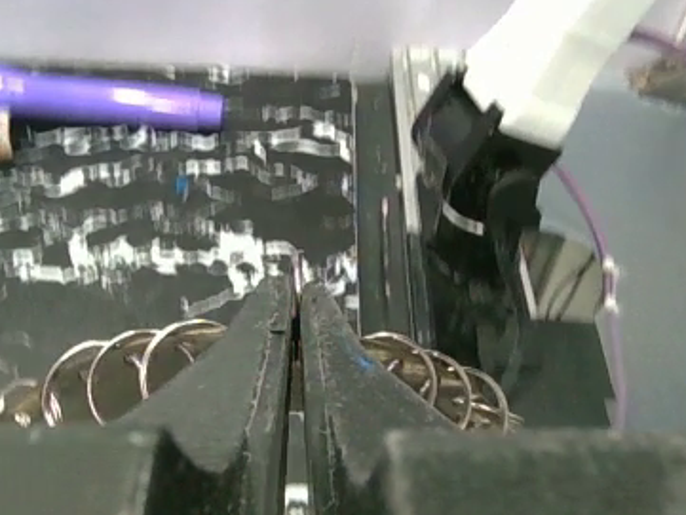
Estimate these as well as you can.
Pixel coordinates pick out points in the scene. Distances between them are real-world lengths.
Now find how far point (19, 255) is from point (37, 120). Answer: 0.163 metres
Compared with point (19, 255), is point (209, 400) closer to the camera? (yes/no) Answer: yes
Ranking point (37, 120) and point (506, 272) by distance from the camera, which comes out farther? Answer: point (37, 120)
